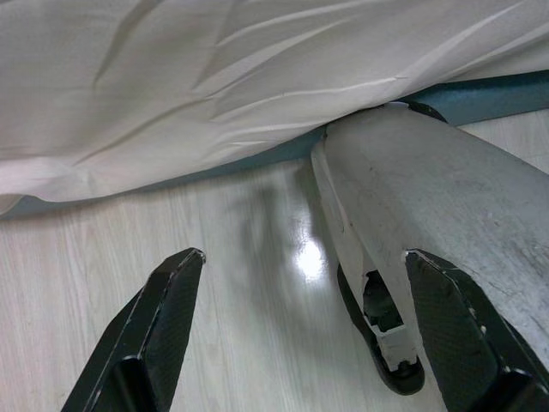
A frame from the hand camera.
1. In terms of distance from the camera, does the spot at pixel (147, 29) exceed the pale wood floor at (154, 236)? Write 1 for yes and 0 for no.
0
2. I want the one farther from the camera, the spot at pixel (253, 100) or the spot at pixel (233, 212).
The spot at pixel (233, 212).
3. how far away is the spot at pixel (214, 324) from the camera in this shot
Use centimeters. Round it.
53 centimetres.
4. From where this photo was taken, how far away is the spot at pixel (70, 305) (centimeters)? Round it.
54 centimetres.
